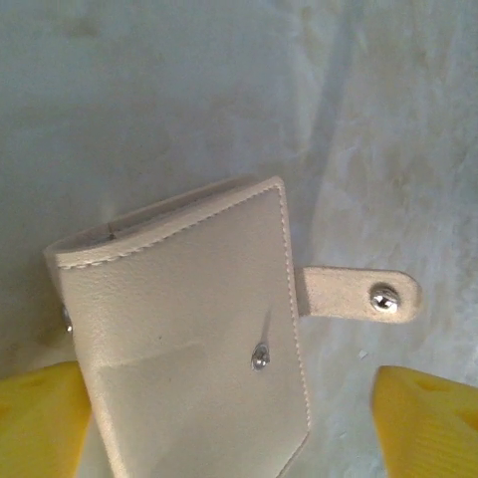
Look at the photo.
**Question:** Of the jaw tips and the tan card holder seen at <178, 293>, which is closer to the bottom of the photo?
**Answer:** The jaw tips

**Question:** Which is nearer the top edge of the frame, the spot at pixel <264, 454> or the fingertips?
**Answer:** The fingertips

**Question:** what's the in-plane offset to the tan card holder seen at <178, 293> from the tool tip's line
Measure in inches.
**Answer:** Left 0.5 inches, then up 0.7 inches

